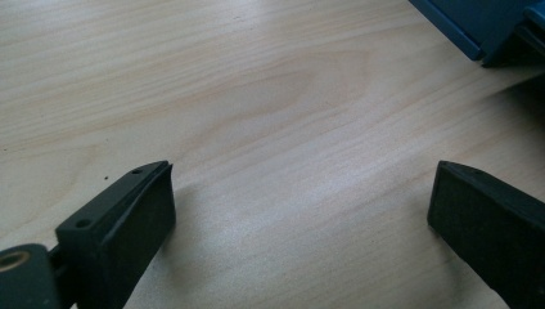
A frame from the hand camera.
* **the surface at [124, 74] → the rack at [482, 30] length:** 16.0 centimeters.
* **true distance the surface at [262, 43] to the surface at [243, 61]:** 1.5 centimeters.
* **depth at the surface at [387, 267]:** 8.9 centimeters.
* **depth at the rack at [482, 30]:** 12.1 centimeters.
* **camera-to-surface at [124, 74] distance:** 12.5 centimeters.
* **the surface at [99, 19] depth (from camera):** 14.1 centimeters.
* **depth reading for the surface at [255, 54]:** 13.1 centimeters.
